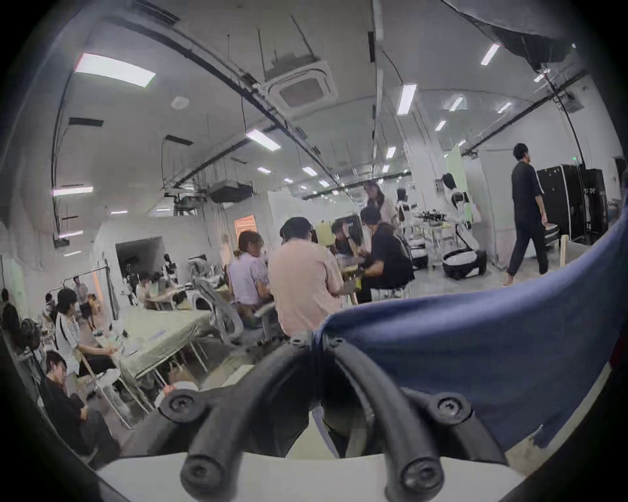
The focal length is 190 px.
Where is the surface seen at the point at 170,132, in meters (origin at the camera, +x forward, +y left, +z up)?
(3.426, 4.003, 3.316)

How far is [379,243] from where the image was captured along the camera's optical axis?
1633mm

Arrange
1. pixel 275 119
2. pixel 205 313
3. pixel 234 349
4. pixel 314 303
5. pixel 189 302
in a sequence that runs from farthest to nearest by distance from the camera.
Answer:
pixel 275 119, pixel 189 302, pixel 205 313, pixel 234 349, pixel 314 303

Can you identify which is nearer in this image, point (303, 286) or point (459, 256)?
point (303, 286)

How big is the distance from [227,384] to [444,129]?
28.724ft

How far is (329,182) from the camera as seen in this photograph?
748.0 cm

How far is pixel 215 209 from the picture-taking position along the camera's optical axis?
21.785 feet

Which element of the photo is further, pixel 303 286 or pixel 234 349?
pixel 234 349

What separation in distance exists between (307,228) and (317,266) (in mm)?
353

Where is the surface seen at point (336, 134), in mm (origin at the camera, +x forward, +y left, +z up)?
(6277, -864, 4531)

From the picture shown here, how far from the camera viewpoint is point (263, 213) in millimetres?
6493

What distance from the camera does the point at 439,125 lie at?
484.3cm

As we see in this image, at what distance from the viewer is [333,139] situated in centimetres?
652.7

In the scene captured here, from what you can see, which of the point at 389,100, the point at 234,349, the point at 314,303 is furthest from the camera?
the point at 389,100

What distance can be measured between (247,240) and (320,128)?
6.200 metres

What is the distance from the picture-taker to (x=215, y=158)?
165.63 inches

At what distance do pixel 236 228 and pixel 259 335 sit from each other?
20.258 ft

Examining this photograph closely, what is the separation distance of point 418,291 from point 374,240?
1.354 m

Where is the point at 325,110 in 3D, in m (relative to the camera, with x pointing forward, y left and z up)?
(4.945, -0.355, 4.605)

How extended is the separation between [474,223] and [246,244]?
138.81 inches

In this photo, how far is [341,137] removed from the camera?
6.435 meters

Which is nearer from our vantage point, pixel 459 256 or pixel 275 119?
pixel 459 256

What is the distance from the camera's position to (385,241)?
63.52 inches
